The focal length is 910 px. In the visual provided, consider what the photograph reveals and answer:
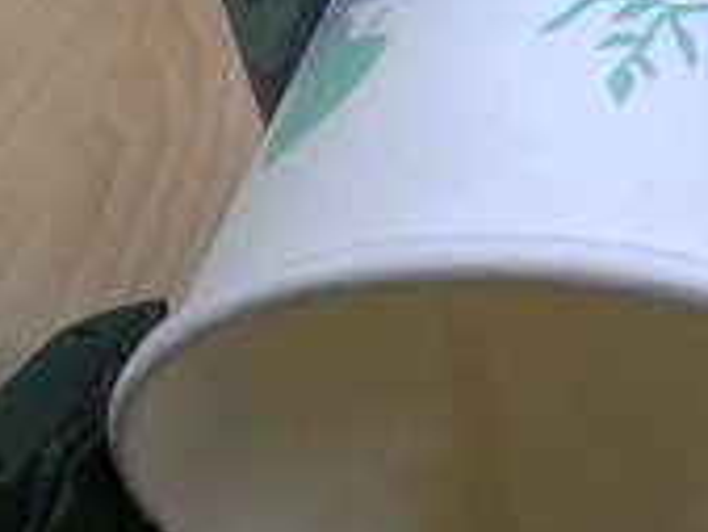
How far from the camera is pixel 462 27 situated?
0.218 ft

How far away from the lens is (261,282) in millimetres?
56

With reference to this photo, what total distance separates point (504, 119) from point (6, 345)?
0.237 m

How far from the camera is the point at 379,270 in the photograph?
5.2cm

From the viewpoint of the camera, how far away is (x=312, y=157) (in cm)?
6.5

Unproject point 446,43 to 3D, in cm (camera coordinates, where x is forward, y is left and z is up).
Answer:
(6.6, -0.7, 1.6)

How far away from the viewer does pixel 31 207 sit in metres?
0.308

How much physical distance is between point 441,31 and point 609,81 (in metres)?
0.014

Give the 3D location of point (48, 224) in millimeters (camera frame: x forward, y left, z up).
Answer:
(304, 99, 13)

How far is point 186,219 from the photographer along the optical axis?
1.043 feet

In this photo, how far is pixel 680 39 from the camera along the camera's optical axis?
6.5cm

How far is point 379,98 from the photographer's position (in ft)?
0.212

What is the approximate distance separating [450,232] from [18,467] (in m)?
0.039

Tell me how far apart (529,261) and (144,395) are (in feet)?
0.109

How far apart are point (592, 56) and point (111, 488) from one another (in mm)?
54

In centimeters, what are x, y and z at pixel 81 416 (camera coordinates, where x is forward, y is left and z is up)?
(7.8, 2.3, -1.3)

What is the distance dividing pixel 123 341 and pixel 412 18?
0.135 feet

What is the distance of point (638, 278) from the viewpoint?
48mm
